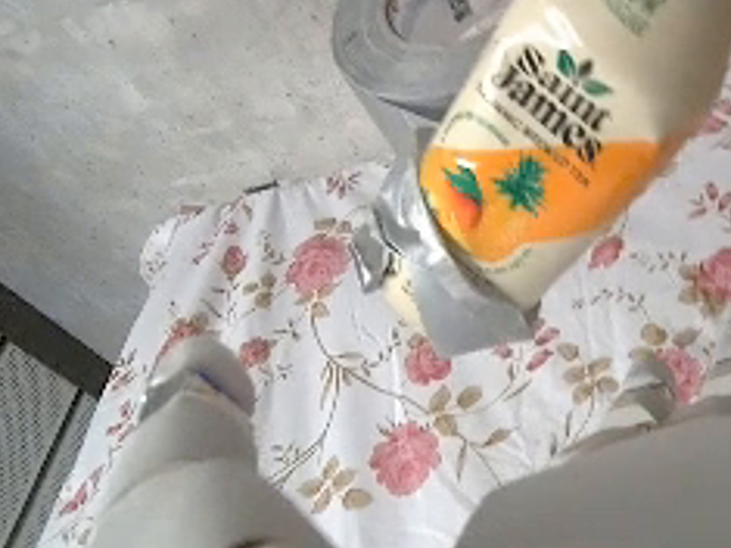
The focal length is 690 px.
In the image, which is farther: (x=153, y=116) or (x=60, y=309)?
(x=60, y=309)

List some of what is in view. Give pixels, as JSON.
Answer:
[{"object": "bottle", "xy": [580, 88]}, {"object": "tape roll", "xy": [452, 38]}]

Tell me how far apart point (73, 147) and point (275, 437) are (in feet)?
2.317

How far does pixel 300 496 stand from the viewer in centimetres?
62.6

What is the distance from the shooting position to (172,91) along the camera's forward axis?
3.458 ft

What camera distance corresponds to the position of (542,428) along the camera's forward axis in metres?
0.551

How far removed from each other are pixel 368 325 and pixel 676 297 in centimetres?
30.5

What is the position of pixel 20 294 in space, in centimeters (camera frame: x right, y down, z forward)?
(-65.8, 3.2, 156.5)

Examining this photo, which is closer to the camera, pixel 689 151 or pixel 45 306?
pixel 689 151

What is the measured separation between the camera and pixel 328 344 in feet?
2.367

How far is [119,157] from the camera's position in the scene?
1183 mm

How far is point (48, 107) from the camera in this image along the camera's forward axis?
1.133 m

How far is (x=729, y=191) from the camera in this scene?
1.945ft

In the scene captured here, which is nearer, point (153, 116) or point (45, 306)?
point (153, 116)

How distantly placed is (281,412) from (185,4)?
1.700 ft

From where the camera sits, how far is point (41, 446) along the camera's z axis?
1578 mm

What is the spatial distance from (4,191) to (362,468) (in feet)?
3.123

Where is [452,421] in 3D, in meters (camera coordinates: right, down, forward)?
(0.079, 0.116, 0.597)
